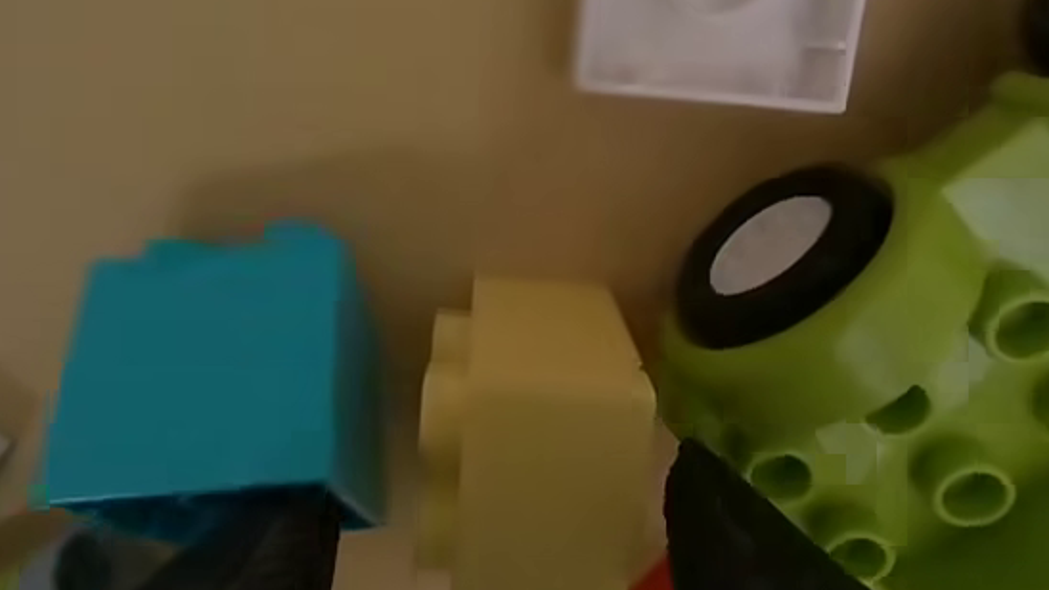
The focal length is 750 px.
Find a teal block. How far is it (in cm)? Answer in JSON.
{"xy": [211, 372], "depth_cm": 8.2}
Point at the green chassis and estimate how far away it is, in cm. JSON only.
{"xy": [938, 420], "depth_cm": 8.4}
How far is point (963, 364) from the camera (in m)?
0.083
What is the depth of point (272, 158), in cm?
10.4
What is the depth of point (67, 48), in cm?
10.0
